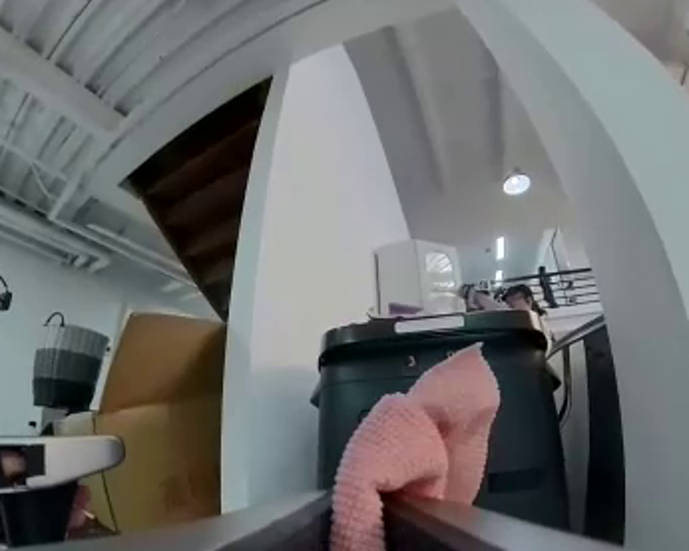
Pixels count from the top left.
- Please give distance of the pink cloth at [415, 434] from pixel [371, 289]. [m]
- 1.65 m
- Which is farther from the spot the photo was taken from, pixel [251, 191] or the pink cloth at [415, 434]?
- pixel [251, 191]
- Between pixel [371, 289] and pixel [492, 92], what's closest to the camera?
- pixel [371, 289]
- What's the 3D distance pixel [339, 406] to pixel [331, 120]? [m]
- 1.63 m
